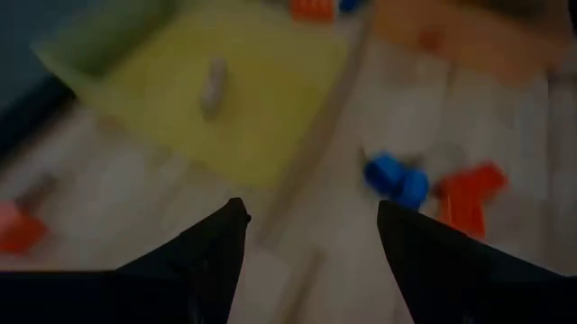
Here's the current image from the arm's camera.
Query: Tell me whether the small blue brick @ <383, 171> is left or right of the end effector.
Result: right
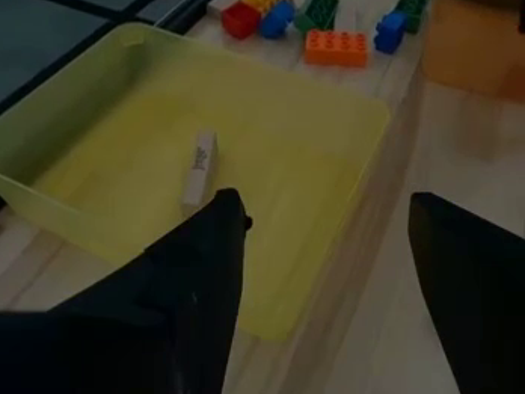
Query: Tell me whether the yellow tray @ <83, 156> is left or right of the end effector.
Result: left
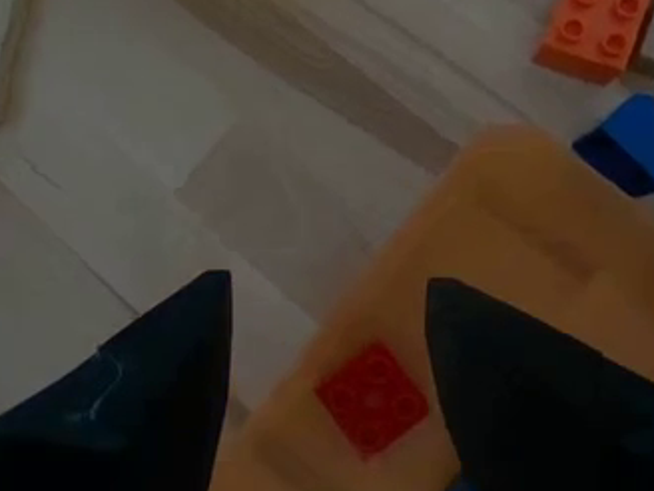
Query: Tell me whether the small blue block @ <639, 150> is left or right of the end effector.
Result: right
